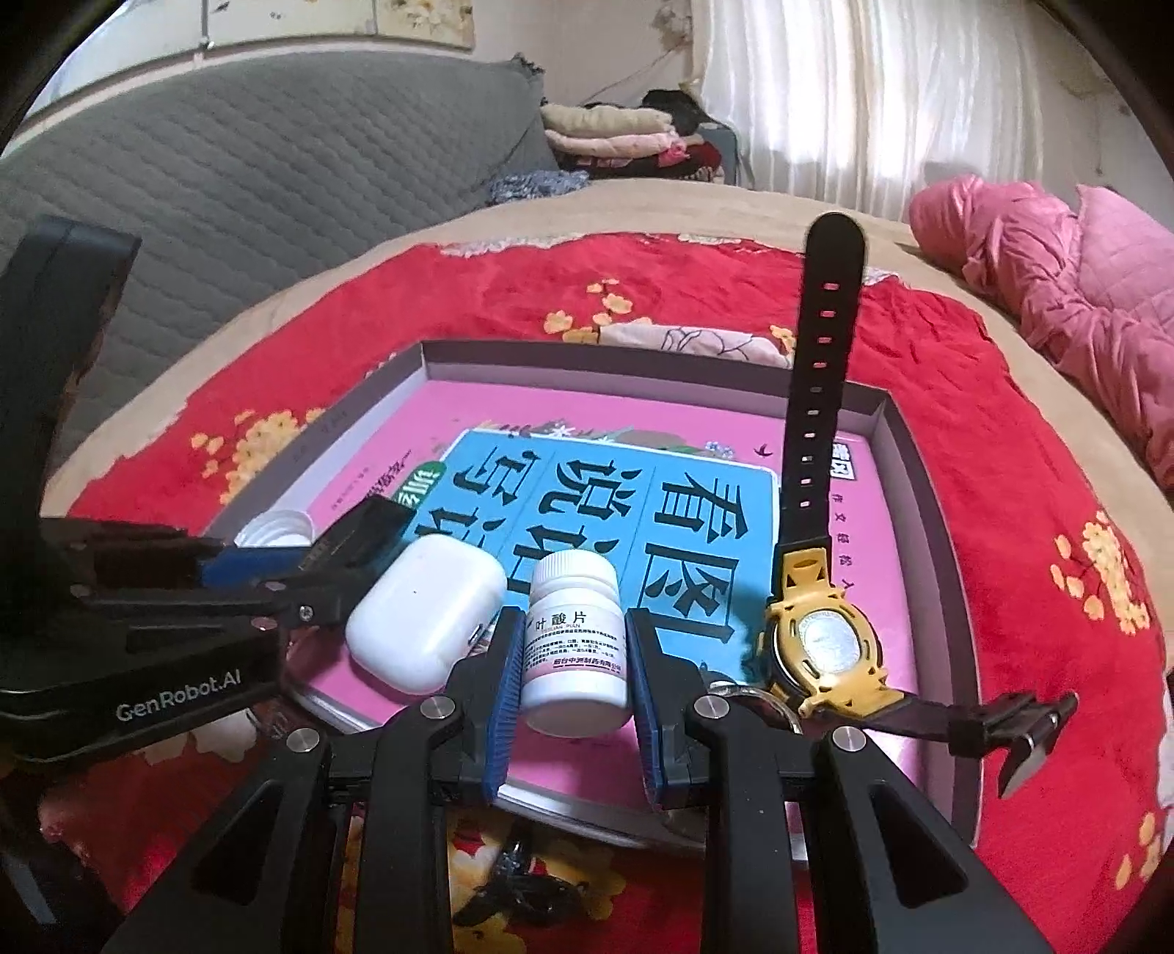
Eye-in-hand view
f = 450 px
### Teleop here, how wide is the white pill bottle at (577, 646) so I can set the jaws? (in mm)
24 millimeters

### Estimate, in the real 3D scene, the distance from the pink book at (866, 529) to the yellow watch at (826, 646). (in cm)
8.1 centimeters

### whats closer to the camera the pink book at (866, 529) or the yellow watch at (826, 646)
the yellow watch

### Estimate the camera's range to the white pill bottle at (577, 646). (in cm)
9.9 centimeters

